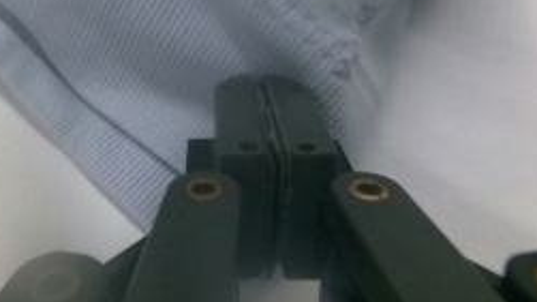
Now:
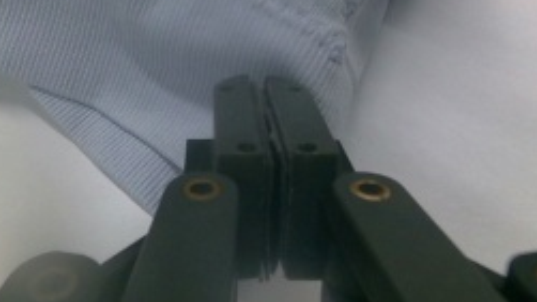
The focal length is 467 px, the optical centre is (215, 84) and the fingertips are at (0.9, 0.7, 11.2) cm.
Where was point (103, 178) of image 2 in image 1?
[99, 192]
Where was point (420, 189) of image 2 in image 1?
[433, 199]
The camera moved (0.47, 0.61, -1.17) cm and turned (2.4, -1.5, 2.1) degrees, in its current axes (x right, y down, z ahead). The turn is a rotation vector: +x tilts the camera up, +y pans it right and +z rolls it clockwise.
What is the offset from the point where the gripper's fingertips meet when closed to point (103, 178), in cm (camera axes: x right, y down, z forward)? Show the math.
In image 1: (99, 192)
Lens distortion: small
Corrected for the turn = (99, 192) rotated by (-2.4, 1.5, -2.1) degrees = (115, 216)
Parallax in y = 216 - 178 = 38 px
Pixels from centre = 216 - 84 = 132 px
Depth = (focal length * move down - pixels from centre * move ahead) / parallax = (467 * 0.61 - 132 * (-1.17)) / 38 = (284.87 - (-154.44)) / 38 = 439.31 / 38 = 11.6 cm
Right of the camera = (x - centre x) * depth / focal length = (103 - 215) * 11.6 / 467 = -2.8 cm
Down from the camera = (y - centre y) * depth / focal length = (178 - 84) * 11.6 / 467 = 2.3 cm
From the fingertips = (right, down, depth) - fingertips = (-2.8, 2.3, 11.6) - (0.9, 0.7, 11.2) = (-3.7, 1.6, 0.4) cm
Between the fingers? maybe
